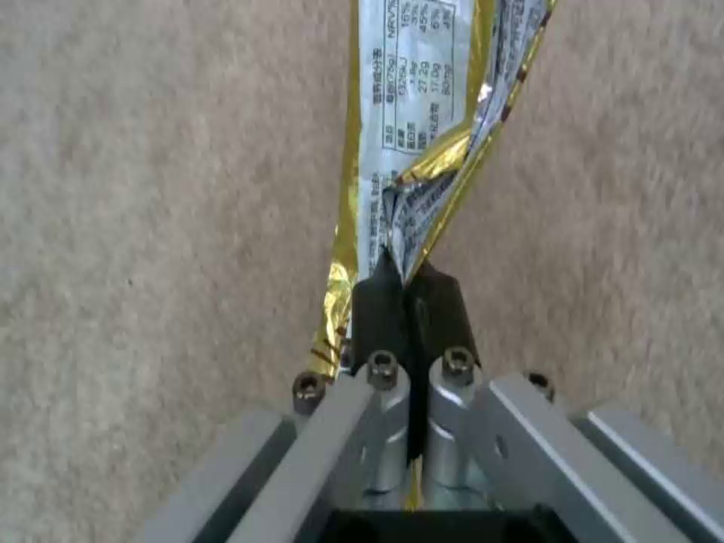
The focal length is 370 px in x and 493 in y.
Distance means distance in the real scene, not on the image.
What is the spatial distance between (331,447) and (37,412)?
168mm

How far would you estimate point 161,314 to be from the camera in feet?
0.536

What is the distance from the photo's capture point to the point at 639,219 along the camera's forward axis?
0.152 meters

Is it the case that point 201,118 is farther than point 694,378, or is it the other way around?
point 201,118

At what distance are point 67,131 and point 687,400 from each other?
289 mm

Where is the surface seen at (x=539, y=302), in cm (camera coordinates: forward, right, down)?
(15.1, 7.3, 0.9)

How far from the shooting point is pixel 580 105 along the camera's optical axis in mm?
161

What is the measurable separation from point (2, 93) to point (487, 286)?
24.8 centimetres

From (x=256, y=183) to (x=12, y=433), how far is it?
0.446ft

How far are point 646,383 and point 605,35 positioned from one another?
0.115 metres

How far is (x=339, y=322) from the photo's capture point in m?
0.139

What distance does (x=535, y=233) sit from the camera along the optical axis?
0.155m

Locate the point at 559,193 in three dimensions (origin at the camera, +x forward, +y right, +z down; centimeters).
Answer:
(15.6, 8.4, -2.5)

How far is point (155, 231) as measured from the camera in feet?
0.555

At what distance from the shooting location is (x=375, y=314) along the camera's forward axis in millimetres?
112

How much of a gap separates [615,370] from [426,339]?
3.67 inches

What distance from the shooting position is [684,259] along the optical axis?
0.149 meters

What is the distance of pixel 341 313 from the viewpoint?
13.9cm

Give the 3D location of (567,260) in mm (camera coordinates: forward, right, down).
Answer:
(153, 85, -4)
